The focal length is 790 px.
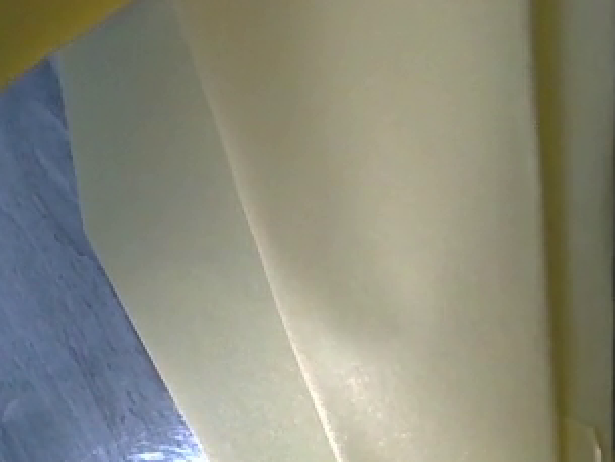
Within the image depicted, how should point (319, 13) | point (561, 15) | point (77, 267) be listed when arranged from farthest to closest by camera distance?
point (77, 267), point (319, 13), point (561, 15)

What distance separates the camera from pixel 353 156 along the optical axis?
0.079m

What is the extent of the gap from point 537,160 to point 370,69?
20 mm

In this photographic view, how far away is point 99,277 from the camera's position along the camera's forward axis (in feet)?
0.459

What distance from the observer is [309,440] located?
0.100 metres

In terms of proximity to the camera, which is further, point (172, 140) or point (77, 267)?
point (77, 267)

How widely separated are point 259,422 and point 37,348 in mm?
92

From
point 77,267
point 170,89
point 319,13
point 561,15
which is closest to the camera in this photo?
point 561,15

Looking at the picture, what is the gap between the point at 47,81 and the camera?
0.135 metres

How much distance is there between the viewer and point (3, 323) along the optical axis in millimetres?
199

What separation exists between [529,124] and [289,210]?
0.036 meters

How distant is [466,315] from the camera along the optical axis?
71 mm

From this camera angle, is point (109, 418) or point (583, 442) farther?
point (109, 418)

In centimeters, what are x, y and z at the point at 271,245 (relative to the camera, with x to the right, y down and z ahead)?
(-0.4, 0.2, 9.5)

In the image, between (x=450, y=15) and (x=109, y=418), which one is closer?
(x=450, y=15)

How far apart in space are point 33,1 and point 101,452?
13.0cm

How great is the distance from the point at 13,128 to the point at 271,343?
81 millimetres

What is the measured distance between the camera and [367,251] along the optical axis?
8.1cm

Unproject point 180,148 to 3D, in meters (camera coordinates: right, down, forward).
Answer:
(-0.017, -0.011, 0.107)

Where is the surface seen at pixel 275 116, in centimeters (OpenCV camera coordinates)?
(-0.3, -1.2, 8.8)

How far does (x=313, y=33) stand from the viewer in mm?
79

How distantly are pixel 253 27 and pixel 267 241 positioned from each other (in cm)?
2.5

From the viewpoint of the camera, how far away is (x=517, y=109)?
61mm
